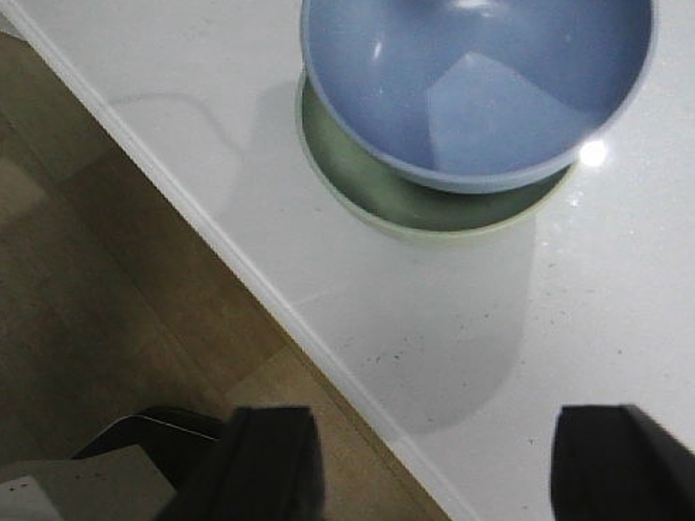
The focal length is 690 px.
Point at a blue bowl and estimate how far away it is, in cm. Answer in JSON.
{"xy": [471, 69], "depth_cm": 35.6}
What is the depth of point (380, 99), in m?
0.340
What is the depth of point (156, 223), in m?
1.145
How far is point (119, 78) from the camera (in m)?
0.389
